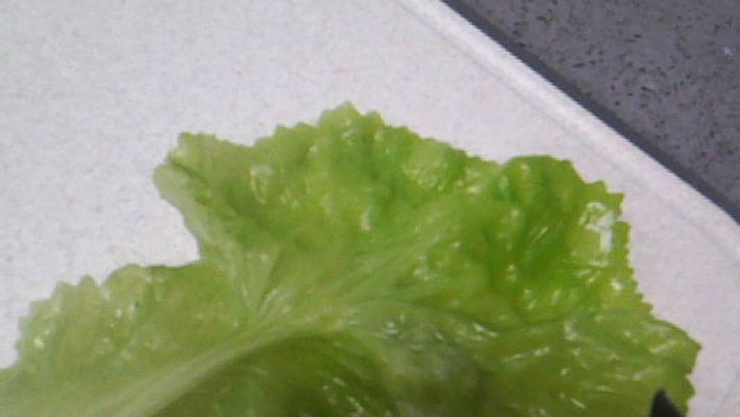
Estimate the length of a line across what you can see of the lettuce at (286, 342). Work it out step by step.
True span ≈ 14.1 cm
Edge pixels: (32, 310), (688, 395)
Span in the image = √((688 - 32)² + (395 - 310)²) = 661 px
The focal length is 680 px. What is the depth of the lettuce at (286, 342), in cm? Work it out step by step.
Distance = focal length × true span / span in the image = 680 × 14.1 / 661 = 14.5 cm
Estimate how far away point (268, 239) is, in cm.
15.3
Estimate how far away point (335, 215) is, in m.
0.162
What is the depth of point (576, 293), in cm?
16.3
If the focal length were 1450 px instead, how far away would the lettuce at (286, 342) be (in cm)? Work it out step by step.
Distance = focal length × true span / span in the image = 1450 × 14.1 / 661 = 30.9 cm
